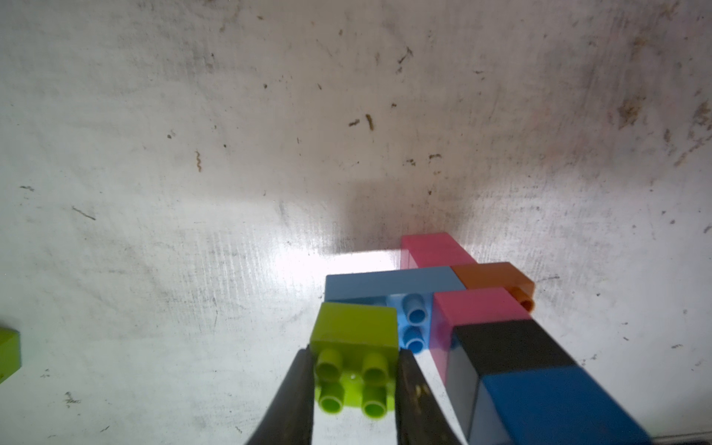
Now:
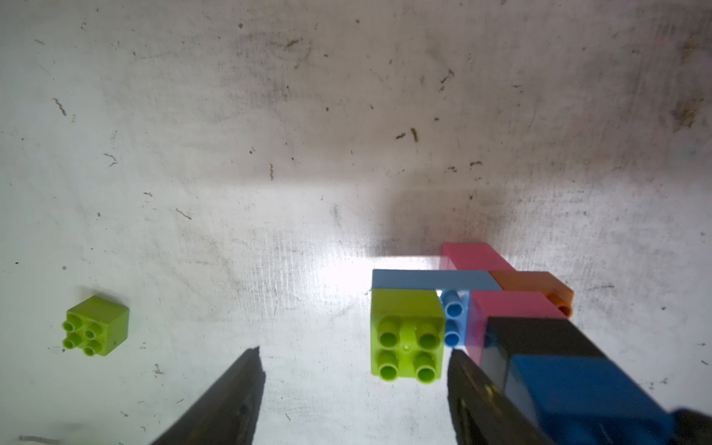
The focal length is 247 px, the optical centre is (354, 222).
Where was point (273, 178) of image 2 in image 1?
[201, 169]
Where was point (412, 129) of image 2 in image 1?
[366, 115]
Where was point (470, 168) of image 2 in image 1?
[429, 161]
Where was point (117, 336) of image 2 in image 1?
[5, 367]
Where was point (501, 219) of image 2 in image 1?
[459, 215]
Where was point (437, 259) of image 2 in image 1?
[398, 254]
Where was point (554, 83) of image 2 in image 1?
[515, 72]
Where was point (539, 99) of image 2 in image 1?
[499, 88]
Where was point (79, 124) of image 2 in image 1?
out of view
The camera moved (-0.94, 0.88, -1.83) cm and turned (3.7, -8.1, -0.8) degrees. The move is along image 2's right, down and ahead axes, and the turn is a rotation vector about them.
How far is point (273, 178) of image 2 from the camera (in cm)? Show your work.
Same point in image 1: (201, 169)
Lens distortion: small
Without the rotation = (201, 169) rotated by (-3.7, 8.1, 0.8) degrees = (248, 187)
Shift in x = 248 - 273 = -25 px
Pixels from centre = 248 - 354 = -106 px
Depth = (focal length * move right - pixels from centre * move ahead) / shift = (247 * (-0.94) - (-106) * (-1.83)) / (-25) = (-232.18 - 193.98) / (-25) = -426.16 / (-25) = 17.0 cm
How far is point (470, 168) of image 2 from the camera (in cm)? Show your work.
Same point in image 1: (429, 161)
Lens distortion: small
Without the rotation = (429, 161) rotated by (-3.7, 8.1, 0.8) degrees = (469, 176)
Shift in y = 176 - 168 = 8 px, too small to triangulate
Depth ~ 15.9 cm
